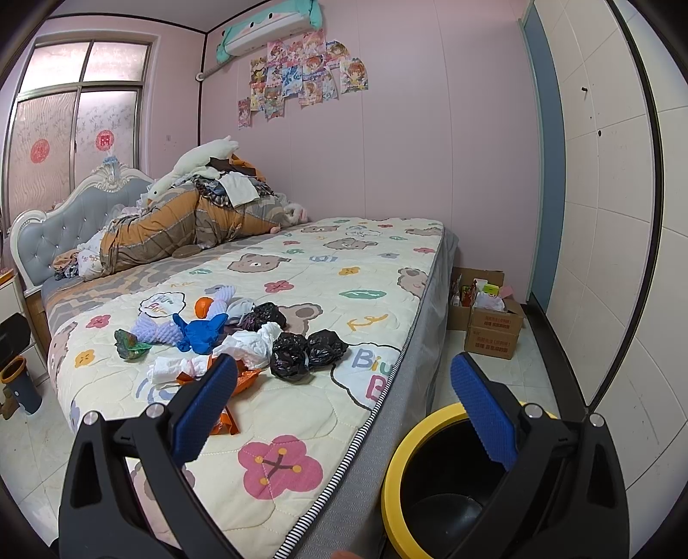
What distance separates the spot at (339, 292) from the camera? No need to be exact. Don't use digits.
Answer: sixty-four centimetres
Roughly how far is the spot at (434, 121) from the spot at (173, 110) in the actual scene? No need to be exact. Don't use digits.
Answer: two hundred thirty-eight centimetres
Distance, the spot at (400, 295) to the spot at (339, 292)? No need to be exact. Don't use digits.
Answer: fifteen centimetres
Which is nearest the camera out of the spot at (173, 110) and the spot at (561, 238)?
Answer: the spot at (561, 238)
